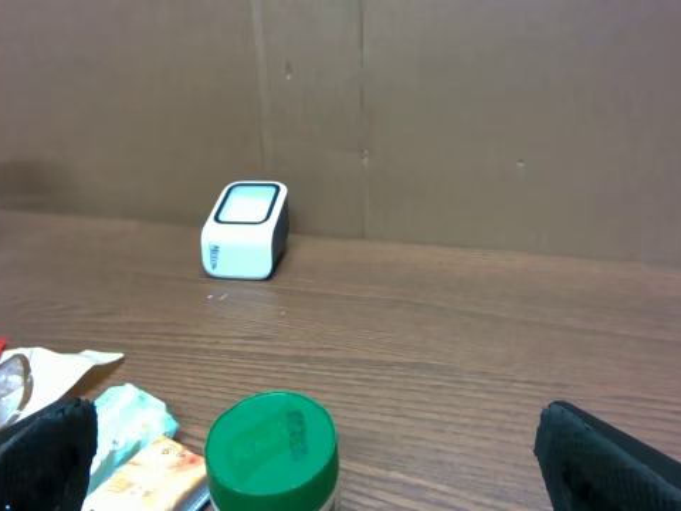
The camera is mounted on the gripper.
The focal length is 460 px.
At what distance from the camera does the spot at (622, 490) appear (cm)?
The camera is 7.2 centimeters from the spot at (622, 490).
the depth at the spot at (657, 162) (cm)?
Estimated at 51.7 centimeters.
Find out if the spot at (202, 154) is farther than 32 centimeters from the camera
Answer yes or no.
yes
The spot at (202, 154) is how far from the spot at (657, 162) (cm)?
approx 58.9 centimeters
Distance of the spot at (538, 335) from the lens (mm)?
I'd estimate 438 millimeters.
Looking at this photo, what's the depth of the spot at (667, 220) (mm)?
Depth: 538 millimeters.
